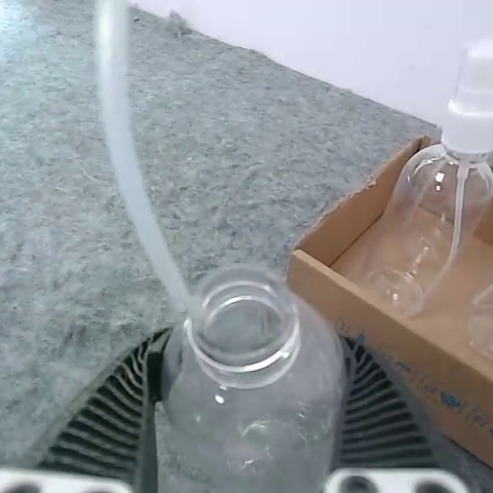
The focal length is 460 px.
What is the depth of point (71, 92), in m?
0.40
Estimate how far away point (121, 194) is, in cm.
31.7
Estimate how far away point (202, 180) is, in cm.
33.8
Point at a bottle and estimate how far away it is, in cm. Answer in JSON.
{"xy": [442, 195], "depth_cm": 21.4}
